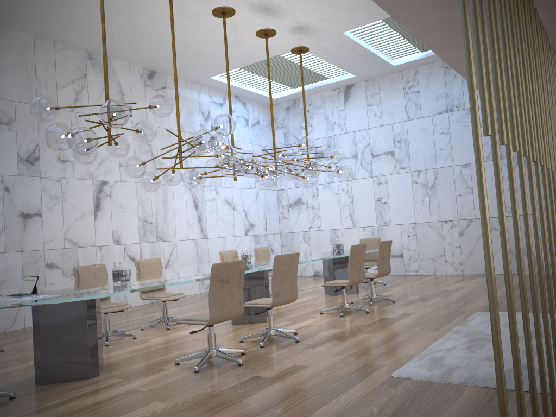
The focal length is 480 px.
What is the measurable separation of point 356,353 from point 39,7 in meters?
6.95

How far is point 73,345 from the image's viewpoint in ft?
14.8

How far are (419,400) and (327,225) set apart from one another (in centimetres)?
973

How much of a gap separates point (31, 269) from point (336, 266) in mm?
5307

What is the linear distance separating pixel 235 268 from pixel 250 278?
2.10 meters

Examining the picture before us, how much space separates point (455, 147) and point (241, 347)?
25.8 feet

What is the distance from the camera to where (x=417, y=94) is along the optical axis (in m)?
11.6

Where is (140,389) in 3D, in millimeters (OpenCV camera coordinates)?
(-1156, 1526, 4059)

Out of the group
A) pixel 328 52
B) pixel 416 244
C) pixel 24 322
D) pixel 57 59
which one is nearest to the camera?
pixel 24 322

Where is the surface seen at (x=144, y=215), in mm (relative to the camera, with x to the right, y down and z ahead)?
(-2776, 152, 9987)

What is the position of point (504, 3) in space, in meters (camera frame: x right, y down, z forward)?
(0.92, -0.83, 1.95)

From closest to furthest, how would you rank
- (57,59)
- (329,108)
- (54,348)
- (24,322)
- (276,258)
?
1. (54,348)
2. (276,258)
3. (24,322)
4. (57,59)
5. (329,108)

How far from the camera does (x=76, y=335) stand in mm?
4512

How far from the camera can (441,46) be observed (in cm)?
353

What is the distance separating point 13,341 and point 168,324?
217cm

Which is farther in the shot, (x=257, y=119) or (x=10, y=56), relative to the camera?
(x=257, y=119)

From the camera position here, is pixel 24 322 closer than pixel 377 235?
Yes

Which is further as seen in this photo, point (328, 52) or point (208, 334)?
point (328, 52)

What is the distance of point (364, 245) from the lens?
7.09 m

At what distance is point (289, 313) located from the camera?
743cm

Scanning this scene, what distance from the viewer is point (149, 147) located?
404 inches

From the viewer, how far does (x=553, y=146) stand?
2906mm

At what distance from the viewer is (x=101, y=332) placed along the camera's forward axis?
4.95 m
